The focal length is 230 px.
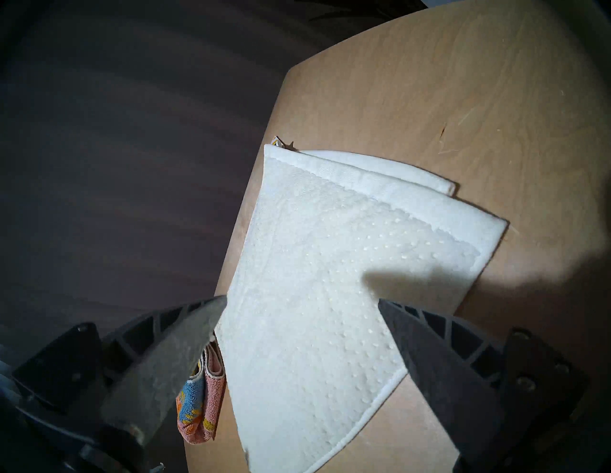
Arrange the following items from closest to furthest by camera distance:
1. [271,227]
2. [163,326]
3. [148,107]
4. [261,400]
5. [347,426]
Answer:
[163,326] → [347,426] → [261,400] → [271,227] → [148,107]

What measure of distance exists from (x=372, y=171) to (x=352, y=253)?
0.07 metres

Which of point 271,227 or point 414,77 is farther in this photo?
point 271,227

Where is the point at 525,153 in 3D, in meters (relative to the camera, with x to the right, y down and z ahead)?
(0.108, -0.039, 0.091)

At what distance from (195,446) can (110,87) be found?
3.887ft

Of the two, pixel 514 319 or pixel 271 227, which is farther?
pixel 271 227

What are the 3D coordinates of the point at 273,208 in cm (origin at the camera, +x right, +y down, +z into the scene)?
(-3.9, -3.6, 31.7)

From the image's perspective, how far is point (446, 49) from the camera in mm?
136

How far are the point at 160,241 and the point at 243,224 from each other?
71.0 centimetres

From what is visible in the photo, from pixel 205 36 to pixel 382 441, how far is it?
1.09 meters

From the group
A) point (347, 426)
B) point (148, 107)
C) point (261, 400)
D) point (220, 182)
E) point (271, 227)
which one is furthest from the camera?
point (220, 182)

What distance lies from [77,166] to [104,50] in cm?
43.4

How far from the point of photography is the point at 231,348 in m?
0.36

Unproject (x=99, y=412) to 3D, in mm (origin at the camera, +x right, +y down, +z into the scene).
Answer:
(-47, 42, 40)

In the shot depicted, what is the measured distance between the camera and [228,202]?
1.02 meters

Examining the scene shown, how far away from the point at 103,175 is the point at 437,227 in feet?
3.54

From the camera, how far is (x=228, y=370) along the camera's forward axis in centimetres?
35.7

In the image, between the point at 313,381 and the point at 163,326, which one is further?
the point at 313,381

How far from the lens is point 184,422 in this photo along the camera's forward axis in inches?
14.76

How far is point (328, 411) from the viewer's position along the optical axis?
6.18 inches

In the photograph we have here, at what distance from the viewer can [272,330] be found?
0.25 metres

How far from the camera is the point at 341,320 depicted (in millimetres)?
167

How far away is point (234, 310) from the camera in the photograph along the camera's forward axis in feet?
1.25
